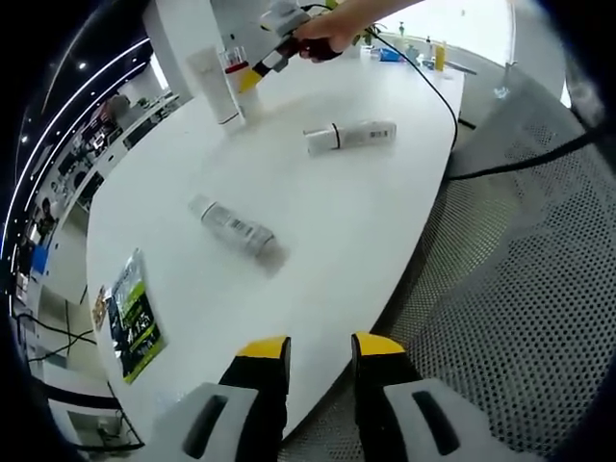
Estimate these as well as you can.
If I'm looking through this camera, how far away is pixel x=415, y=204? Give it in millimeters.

183 mm

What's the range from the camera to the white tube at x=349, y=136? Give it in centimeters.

22.6 cm

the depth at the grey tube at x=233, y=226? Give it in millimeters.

164 mm

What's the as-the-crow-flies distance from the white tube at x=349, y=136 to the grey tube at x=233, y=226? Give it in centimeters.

17.5 cm

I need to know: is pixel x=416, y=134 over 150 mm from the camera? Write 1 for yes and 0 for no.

1

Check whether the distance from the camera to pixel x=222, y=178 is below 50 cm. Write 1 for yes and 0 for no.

1

